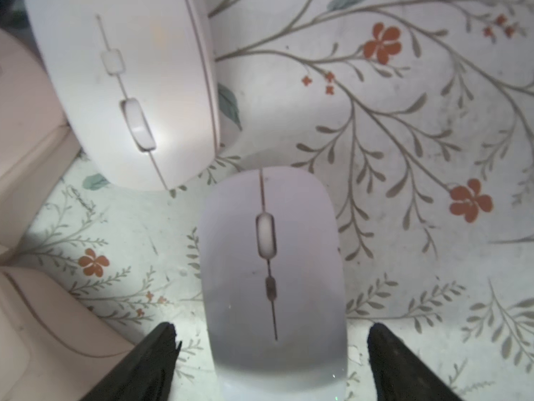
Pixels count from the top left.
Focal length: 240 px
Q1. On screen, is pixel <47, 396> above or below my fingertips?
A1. below

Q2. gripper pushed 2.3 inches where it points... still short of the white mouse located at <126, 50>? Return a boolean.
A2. false

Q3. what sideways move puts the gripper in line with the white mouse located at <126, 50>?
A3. left by 5.0 centimetres

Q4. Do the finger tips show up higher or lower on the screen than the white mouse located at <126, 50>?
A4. lower

